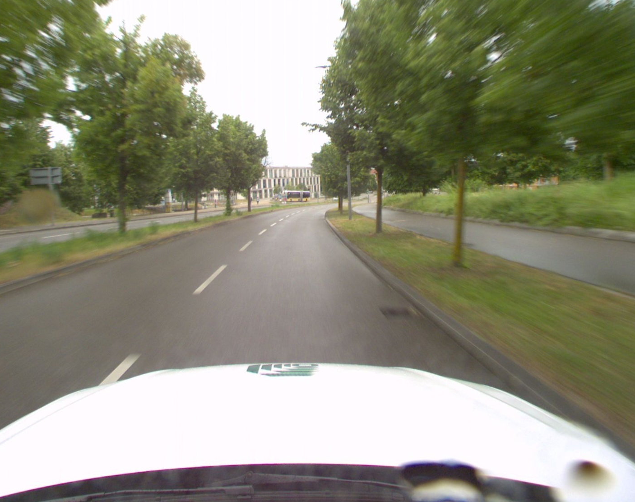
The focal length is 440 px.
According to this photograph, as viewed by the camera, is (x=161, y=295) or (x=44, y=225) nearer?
(x=161, y=295)

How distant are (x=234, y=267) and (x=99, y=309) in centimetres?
399

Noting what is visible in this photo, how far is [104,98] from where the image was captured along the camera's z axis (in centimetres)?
1401

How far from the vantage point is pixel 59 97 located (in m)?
8.03

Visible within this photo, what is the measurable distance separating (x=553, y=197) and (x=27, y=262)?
1642 centimetres

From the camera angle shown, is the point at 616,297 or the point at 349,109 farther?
the point at 349,109

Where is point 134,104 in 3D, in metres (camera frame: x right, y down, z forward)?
(-6.25, -4.86, 13.84)

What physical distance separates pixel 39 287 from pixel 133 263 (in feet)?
9.02

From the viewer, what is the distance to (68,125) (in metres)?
15.1

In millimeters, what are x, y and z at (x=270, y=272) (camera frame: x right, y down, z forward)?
(-1016, 418, 8950)

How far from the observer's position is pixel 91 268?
9573mm

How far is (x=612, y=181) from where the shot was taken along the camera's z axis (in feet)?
45.5

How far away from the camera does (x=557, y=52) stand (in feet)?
10.2

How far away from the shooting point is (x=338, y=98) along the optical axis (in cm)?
1428

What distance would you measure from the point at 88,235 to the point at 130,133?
3771 millimetres

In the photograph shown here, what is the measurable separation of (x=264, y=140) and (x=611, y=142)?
29.0m

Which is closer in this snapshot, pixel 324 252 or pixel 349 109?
pixel 324 252

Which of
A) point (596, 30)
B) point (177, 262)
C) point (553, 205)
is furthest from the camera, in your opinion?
point (553, 205)

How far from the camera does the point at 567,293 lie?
21.2ft

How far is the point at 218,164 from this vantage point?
77.6 feet

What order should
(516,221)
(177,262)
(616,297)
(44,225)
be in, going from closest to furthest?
(616,297)
(177,262)
(516,221)
(44,225)

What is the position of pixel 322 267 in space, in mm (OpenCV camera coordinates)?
(33, 338, 9939)

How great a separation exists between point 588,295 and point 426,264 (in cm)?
294
